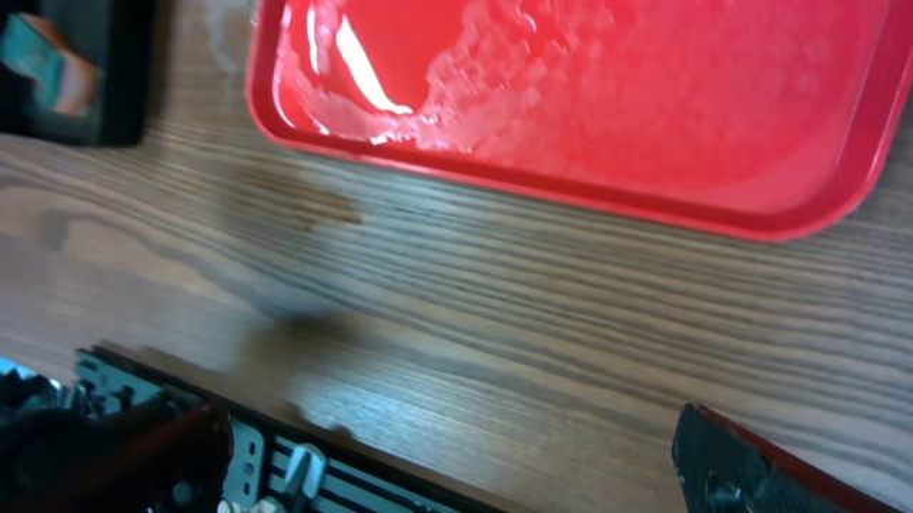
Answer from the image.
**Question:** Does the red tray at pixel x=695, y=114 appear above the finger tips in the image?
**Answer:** yes

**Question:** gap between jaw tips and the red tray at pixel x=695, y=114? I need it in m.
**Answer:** 0.252

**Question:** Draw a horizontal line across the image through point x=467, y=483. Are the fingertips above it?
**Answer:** yes

